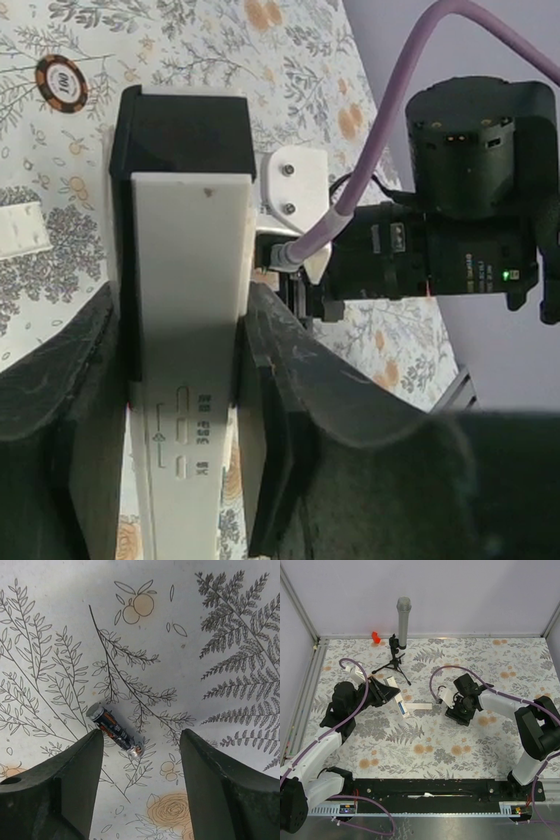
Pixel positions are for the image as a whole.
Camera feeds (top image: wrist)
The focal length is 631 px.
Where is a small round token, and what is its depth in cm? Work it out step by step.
Location: (60, 82)
Edges: (44, 57), (78, 110)
Span in the image = √((78 − 44)² + (110 − 57)²) = 63 px
True span ≈ 4.0 cm
Depth = focal length × true span / span in the image = 631 × 4.0 / 63 = 40.1 cm
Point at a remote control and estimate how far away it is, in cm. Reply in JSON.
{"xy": [190, 300], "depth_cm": 11.0}
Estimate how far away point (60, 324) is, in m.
0.36
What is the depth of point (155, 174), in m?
0.10
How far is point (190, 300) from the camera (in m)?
0.11
